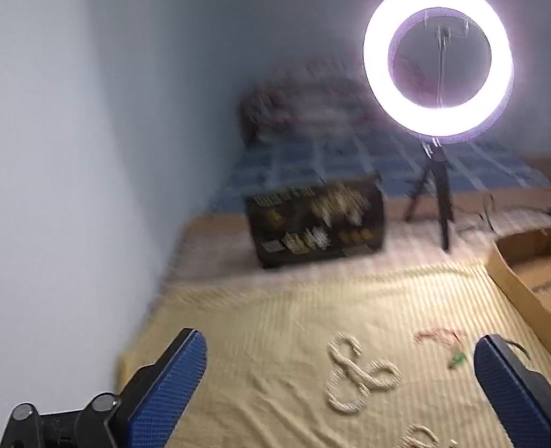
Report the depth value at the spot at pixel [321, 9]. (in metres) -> Roughly 1.458 metres from the viewpoint.
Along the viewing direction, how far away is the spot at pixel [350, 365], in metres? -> I'd estimate 0.389 metres.
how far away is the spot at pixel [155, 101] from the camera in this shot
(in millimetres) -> Close to 637 millimetres.
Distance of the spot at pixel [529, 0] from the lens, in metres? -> 1.166 metres or so.
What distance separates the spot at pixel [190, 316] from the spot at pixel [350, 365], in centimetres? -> approx 26.9 centimetres
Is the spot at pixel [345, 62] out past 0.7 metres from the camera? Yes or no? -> yes
